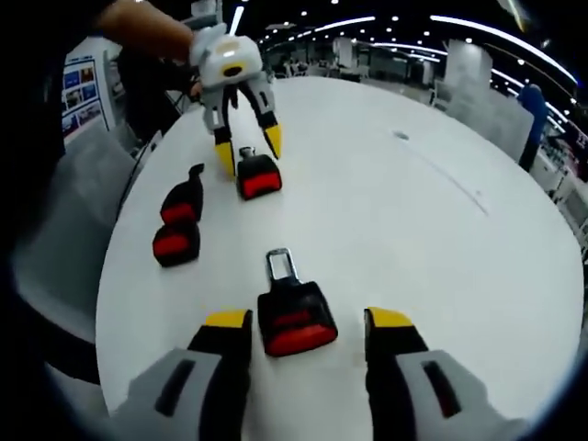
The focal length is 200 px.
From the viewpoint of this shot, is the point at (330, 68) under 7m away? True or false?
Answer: True.
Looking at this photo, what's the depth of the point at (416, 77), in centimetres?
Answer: Around 333.0cm.
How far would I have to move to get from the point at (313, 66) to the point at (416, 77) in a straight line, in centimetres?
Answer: Around 287.7cm.
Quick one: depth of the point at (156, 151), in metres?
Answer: Around 0.422m.
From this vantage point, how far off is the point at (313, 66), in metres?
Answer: Around 4.093m.
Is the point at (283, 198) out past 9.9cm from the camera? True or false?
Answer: True.
